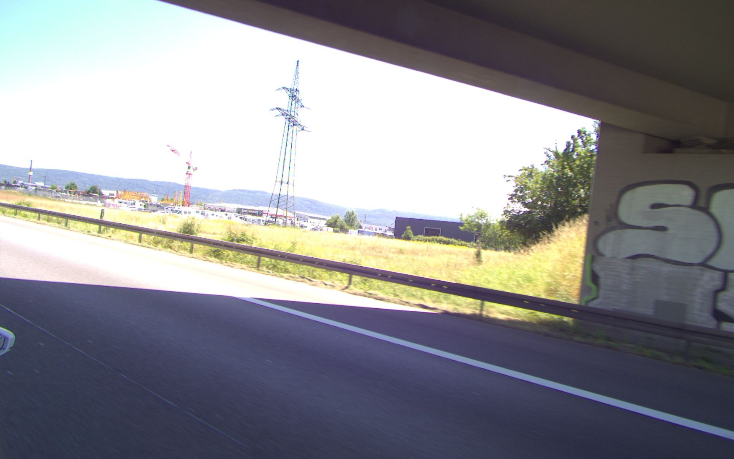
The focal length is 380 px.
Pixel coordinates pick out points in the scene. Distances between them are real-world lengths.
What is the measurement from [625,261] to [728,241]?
2.20 metres

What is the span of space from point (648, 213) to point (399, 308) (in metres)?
7.29

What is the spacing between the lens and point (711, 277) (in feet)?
31.3

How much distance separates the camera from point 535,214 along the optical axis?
24734 mm

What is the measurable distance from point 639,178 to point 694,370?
218 inches

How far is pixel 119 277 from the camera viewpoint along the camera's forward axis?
27.2 ft

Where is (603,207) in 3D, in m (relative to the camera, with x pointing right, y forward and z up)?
(6.72, 10.80, 0.89)

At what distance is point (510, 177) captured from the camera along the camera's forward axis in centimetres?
2715

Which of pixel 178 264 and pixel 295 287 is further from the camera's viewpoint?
pixel 178 264

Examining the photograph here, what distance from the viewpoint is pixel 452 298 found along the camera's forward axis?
11.8 meters

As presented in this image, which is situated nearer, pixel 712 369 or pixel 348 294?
pixel 712 369

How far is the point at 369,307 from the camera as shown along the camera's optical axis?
8846 mm

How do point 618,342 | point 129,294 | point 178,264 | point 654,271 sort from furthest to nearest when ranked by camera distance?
point 178,264 → point 654,271 → point 618,342 → point 129,294

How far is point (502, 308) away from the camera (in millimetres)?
10944

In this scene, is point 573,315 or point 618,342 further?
point 618,342

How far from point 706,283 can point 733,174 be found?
2696 mm

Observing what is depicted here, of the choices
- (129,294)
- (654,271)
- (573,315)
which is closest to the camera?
(129,294)

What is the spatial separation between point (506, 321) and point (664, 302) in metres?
4.42

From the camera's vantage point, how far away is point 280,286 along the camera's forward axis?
10.2 metres

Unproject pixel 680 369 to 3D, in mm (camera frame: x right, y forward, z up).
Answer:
(5559, 6734, -2230)

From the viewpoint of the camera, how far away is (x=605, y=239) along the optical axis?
10719 millimetres

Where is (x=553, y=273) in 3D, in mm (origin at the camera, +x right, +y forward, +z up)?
(6282, 12793, -1087)

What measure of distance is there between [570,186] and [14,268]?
24.6 meters
